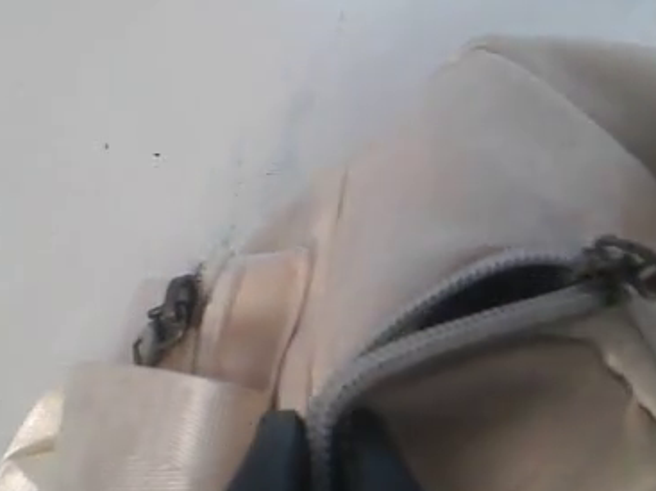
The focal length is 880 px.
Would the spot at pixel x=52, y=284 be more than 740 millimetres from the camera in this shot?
No
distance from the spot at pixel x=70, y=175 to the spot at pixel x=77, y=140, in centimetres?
Roughly 1.9 centimetres
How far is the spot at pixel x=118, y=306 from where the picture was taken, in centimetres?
Roughly 35.3 centimetres
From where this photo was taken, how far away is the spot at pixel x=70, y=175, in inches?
Roughly 15.2 inches
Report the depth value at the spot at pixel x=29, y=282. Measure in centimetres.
Roughly 36.4 centimetres
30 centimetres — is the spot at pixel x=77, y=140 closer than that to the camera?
No
